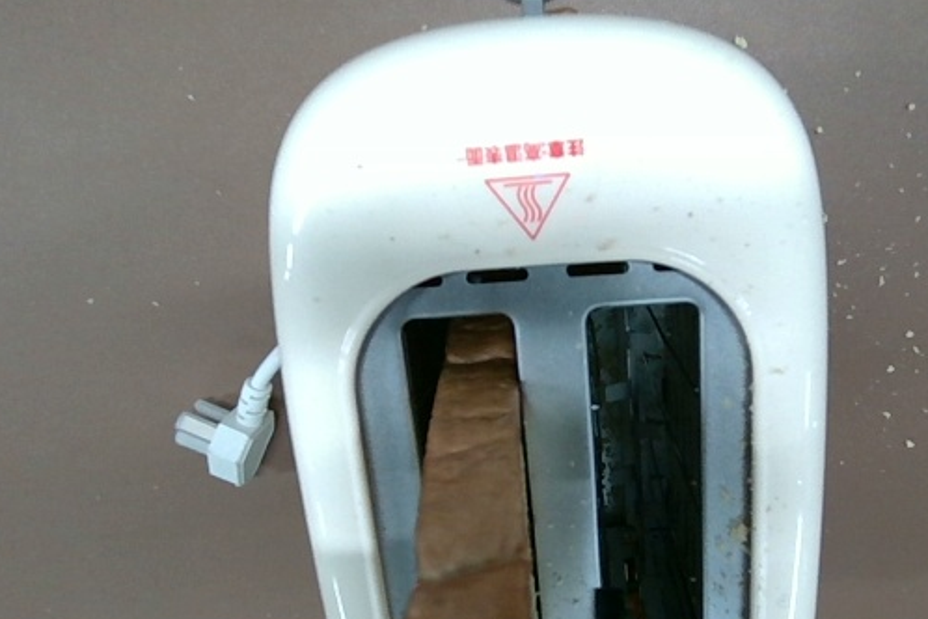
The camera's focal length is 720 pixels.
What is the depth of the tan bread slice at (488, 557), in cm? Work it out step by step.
Real span: about 1.9 cm
Opposite edges: (417, 562), (532, 555)
Apparent span = sqrt((532 - 417)^2 + (562 - 555)^2) = 115 px
Distance = focal length * real span / apparent span = 720 * 1.9 / 115 = 11.9 cm
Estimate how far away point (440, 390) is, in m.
0.162
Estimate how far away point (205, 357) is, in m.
0.327
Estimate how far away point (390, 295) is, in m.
0.154
